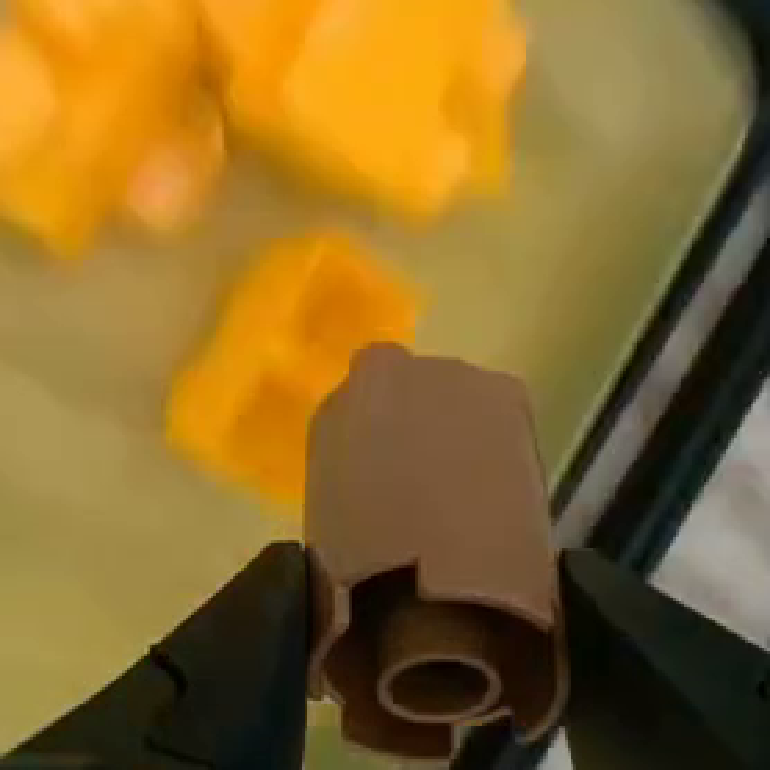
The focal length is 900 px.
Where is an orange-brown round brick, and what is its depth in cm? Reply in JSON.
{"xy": [416, 527], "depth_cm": 9.6}
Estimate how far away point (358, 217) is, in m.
0.280
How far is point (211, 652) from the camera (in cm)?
7.6
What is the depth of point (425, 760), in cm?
10.7
